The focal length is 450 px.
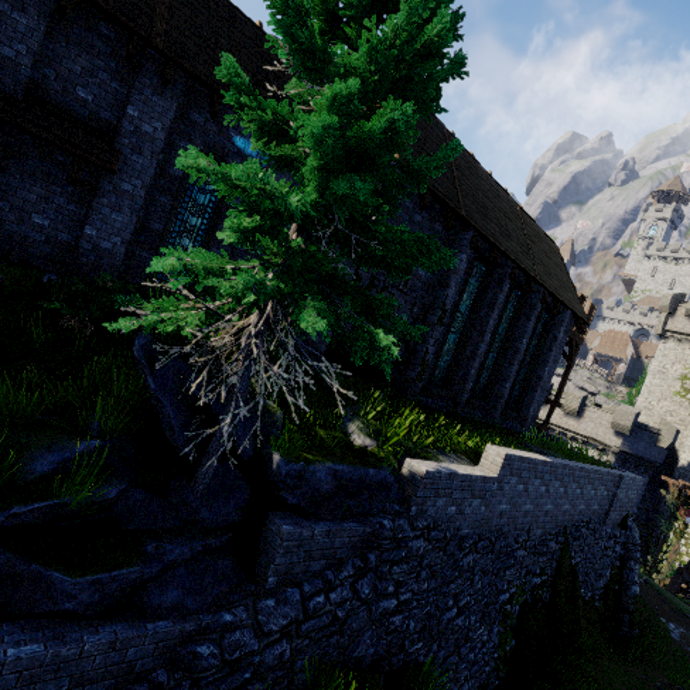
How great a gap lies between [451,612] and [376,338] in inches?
317

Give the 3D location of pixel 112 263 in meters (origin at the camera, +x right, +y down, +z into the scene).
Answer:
(-5.77, -2.01, 10.80)

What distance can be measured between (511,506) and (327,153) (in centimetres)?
1024

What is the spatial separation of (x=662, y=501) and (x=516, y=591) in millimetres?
36705

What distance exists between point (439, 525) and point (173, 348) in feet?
21.5

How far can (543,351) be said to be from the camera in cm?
2087

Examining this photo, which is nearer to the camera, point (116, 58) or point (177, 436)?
point (177, 436)

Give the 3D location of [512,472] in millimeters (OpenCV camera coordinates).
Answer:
(4052, 3119, 11389)

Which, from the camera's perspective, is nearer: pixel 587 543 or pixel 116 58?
pixel 116 58

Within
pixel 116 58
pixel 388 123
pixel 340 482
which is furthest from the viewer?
pixel 116 58

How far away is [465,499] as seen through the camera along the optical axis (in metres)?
10.1

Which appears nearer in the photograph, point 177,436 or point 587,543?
point 177,436

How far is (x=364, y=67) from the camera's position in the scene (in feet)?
18.4

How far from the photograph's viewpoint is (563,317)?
21.2 metres

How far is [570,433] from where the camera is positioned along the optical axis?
41.1 m

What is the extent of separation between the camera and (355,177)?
4.65 meters

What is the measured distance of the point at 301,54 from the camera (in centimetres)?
586

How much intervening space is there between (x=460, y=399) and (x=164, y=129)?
12.9 m

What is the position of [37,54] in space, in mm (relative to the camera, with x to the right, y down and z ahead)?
(-6447, -6085, 8982)

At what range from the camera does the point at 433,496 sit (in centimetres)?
917

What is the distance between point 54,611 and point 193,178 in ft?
16.7

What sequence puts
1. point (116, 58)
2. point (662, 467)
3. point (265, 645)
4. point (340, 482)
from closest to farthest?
point (265, 645) < point (340, 482) < point (116, 58) < point (662, 467)

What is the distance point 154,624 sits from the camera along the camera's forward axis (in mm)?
5605
